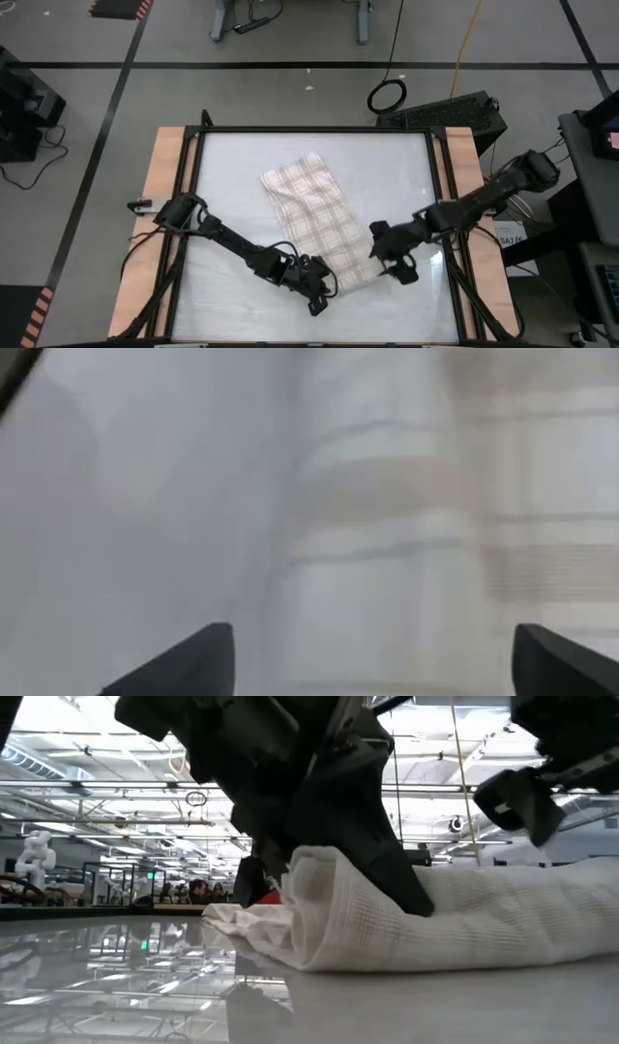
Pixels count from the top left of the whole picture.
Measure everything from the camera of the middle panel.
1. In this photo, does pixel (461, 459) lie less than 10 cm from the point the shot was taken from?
No
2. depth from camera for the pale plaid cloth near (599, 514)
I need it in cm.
The z-distance from the camera to the pale plaid cloth near (599, 514) is 19.3 cm.
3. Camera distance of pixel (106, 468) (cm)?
The picture puts pixel (106, 468) at a depth of 24.4 cm.
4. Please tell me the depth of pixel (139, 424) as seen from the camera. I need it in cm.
The distance from the camera to pixel (139, 424) comes out to 24.8 cm.
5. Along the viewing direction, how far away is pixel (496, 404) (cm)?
Looking through the camera, pixel (496, 404) is about 21.6 cm away.
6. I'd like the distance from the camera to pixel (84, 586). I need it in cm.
Pixel (84, 586) lies at roughly 22.6 cm from the camera.
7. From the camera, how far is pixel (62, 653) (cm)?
Measured from the camera, pixel (62, 653) is 21.8 cm away.
